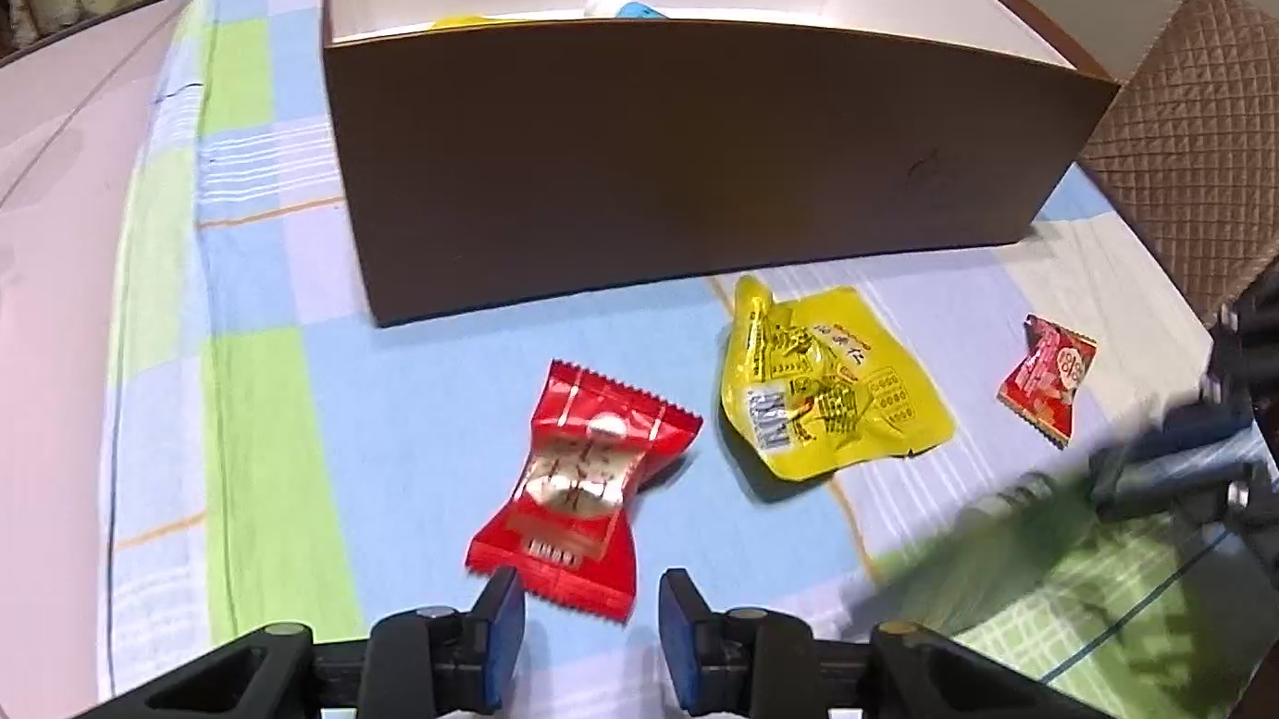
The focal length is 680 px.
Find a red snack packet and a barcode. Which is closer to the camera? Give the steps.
Red snack packet: pixel (598, 433), depth ≈ 21.1 cm
Barcode: pixel (763, 400), depth ≈ 23.4 cm
Depths: 21.1 < 23.4
Closer: red snack packet
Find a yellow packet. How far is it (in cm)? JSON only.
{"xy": [819, 388], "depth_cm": 23.7}
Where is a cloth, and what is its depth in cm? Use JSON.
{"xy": [305, 463], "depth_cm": 21.8}
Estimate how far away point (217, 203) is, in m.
0.276
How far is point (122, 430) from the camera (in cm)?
21.3
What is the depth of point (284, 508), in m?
0.208
